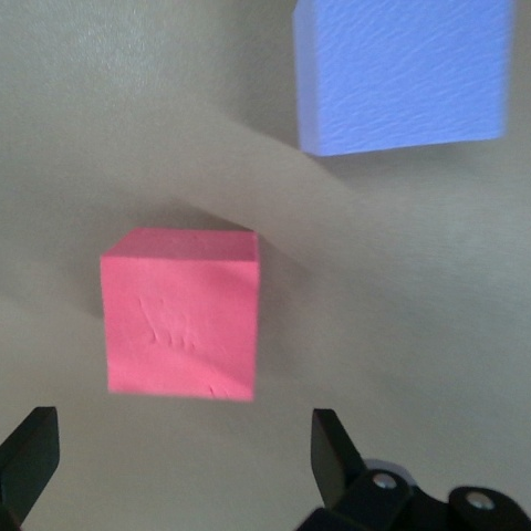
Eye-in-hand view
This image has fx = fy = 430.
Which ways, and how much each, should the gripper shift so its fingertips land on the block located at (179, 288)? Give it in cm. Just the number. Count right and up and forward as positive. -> [-0.2, +5.5, +0.6]
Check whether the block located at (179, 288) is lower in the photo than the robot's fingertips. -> no
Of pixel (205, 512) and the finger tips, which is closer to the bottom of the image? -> pixel (205, 512)
